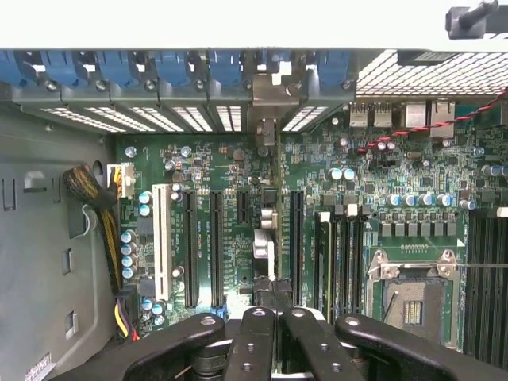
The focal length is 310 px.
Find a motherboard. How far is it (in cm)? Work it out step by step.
Location: (363, 229)
Edges: (121, 231), (467, 229)
Span in the image = √((467 - 121)² + (231 - 229)²) = 346 px
True span ≈ 27.3 cm
Depth = focal length × true span / span in the image = 310 × 27.3 / 346 = 24.5 cm
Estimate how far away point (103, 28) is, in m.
0.086
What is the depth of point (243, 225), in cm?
24.3
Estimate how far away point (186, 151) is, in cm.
23.7
